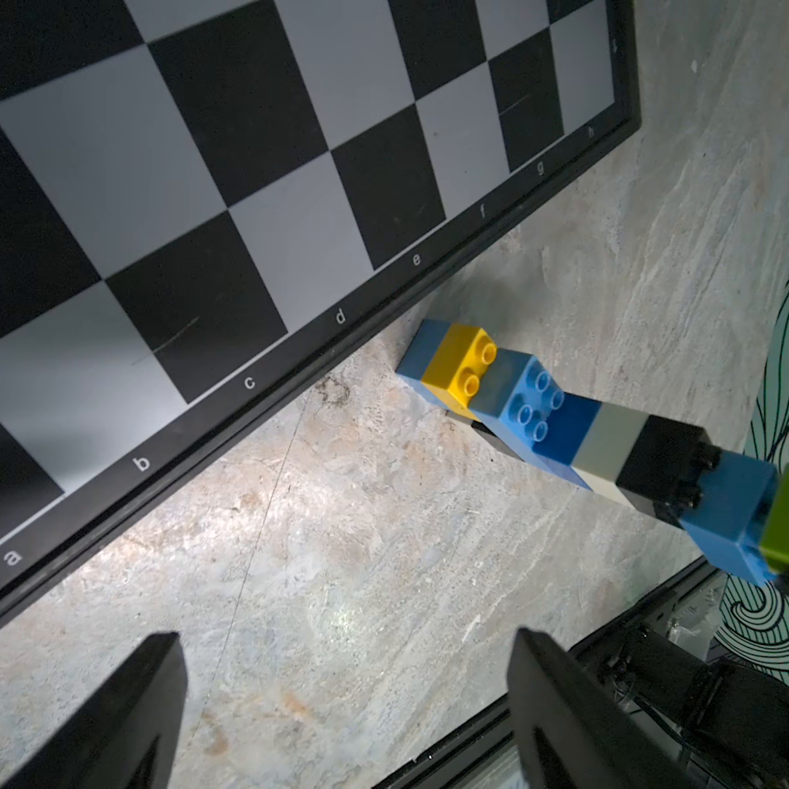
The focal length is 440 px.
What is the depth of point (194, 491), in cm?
18.6
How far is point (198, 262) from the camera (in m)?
0.129
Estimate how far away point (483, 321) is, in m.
0.256
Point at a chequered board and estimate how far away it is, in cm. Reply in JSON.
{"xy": [47, 204], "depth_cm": 10.8}
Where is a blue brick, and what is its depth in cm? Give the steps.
Position in the image: (722, 524)
Endpoints: (726, 571), (730, 451)
Size in the image = sqrt((730 - 726)^2 + (571 - 451)^2) = 120 px
True size ≈ 5.1 cm
Distance from the camera = focal length * true size / size in the image = 440 * 5.1 / 120 = 18.7 cm
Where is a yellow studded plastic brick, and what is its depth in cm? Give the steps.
Position in the image: (464, 357)
Endpoints: (432, 360), (482, 375)
Size in the image = sqrt((482 - 432)^2 + (375 - 360)^2) = 52 px
True size ≈ 2.5 cm
Distance from the camera = focal length * true size / size in the image = 440 * 2.5 / 52 = 21.2 cm
